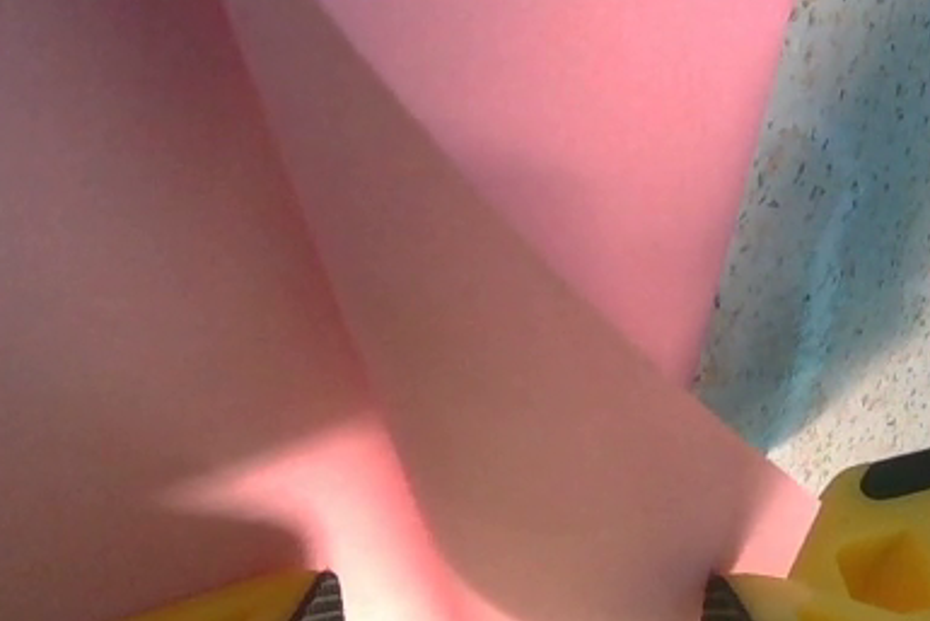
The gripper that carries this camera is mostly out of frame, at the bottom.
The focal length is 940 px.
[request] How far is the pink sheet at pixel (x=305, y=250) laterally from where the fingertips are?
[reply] left 18 mm
